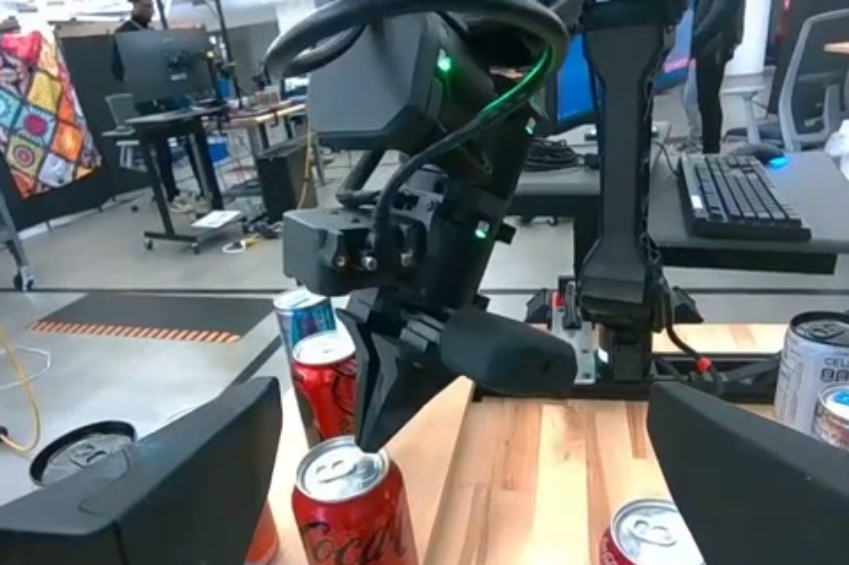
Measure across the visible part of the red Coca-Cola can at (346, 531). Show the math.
Physical size ≈ 6.0 cm
Opposite edges: (302, 540), (408, 520)
Size in the image = sqrt((408 - 302)^2 + (540 - 520)^2) = 108 px
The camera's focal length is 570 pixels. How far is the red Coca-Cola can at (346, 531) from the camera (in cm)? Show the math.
Depth = focal length * physical size / size in the image = 570 * 6.0 / 108 = 31.7 cm
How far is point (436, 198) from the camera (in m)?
0.280
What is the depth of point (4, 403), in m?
2.509
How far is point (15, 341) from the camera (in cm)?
312.2
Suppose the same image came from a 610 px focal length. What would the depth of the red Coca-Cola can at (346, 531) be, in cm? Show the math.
Depth = focal length * physical size / size in the image = 610 * 6.0 / 108 = 33.9 cm
